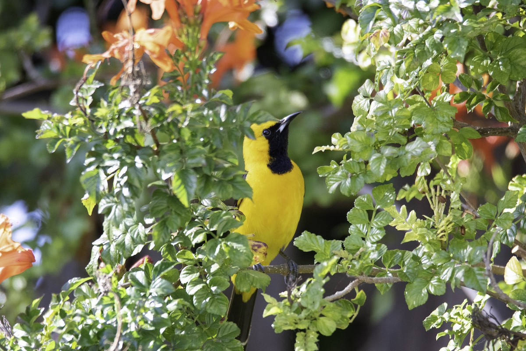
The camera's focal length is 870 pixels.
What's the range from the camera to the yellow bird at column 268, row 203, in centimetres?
About 65.5cm
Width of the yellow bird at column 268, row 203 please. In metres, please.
About 0.047m
